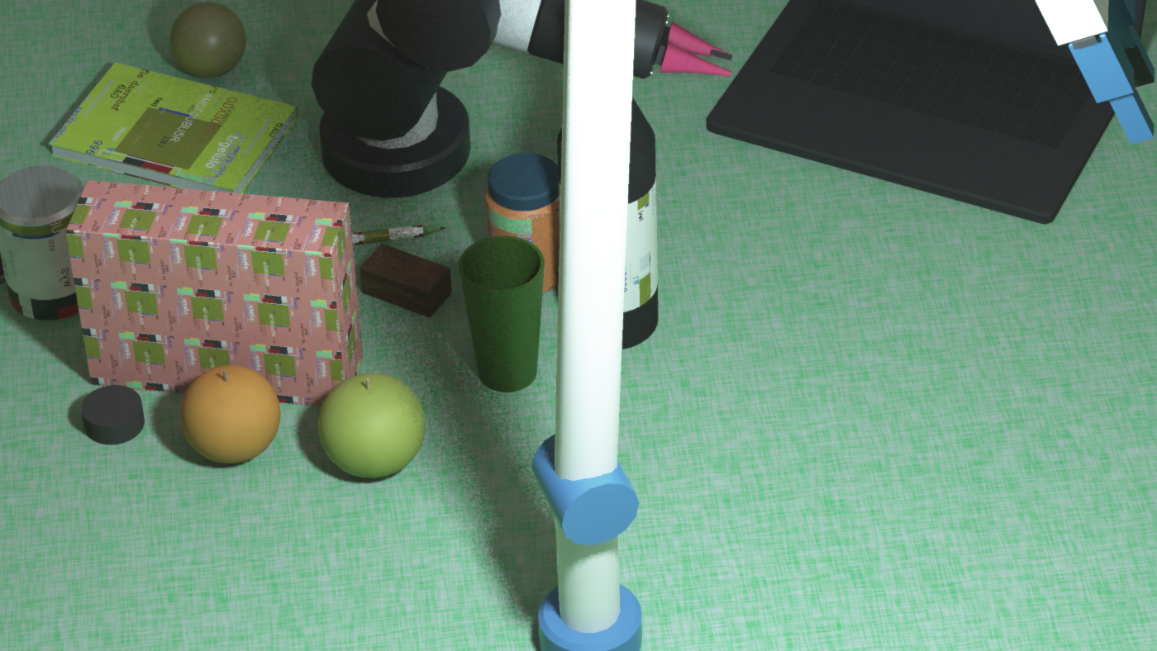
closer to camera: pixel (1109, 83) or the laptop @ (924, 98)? pixel (1109, 83)
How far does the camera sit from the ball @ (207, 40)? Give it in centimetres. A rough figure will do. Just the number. 298
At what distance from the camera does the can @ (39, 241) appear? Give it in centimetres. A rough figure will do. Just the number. 273
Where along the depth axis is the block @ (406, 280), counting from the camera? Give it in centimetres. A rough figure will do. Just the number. 277
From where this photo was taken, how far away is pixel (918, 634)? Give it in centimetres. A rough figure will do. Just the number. 251
